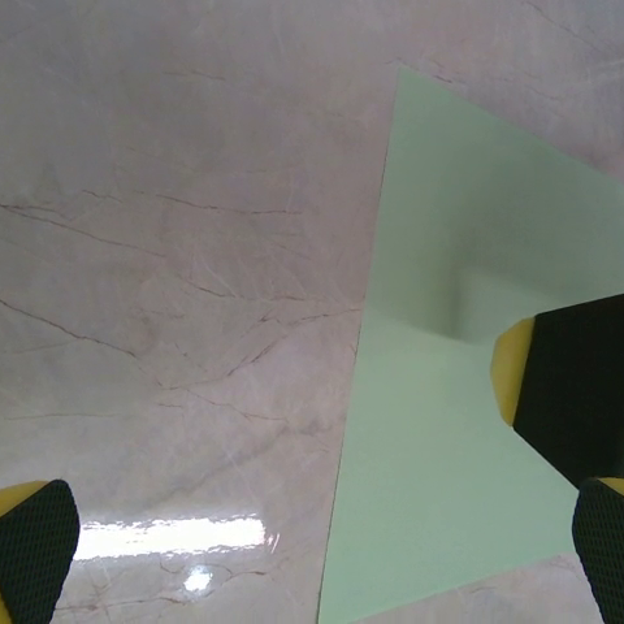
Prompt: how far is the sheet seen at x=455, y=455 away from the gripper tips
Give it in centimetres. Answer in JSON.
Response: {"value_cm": 13.2}

